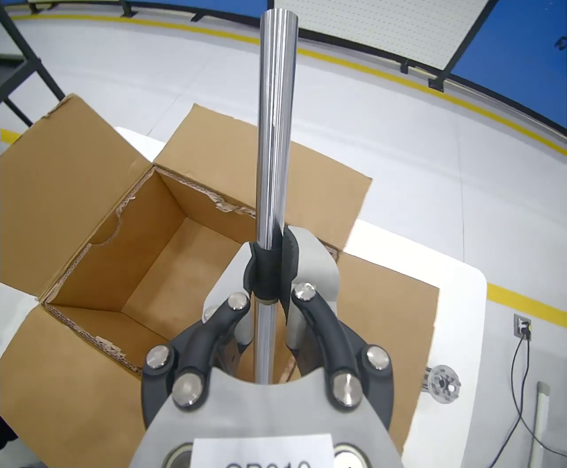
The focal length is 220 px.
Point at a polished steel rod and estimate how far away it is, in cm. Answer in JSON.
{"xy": [275, 133], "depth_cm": 11.1}
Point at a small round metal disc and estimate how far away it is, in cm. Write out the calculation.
Pixel: (440, 384)
Edge pixels: (437, 401), (446, 365)
Apparent size = √((446 - 437)² + (401 - 365)²) = 37 px
Actual size ≈ 5.7 cm
Depth = focal length × actual size / apparent size = 220 × 5.7 / 37 = 33.9 cm
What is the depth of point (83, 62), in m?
1.55
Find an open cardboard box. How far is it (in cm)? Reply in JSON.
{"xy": [146, 247], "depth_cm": 38.4}
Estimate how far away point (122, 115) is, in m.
1.36
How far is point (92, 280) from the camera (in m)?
0.30
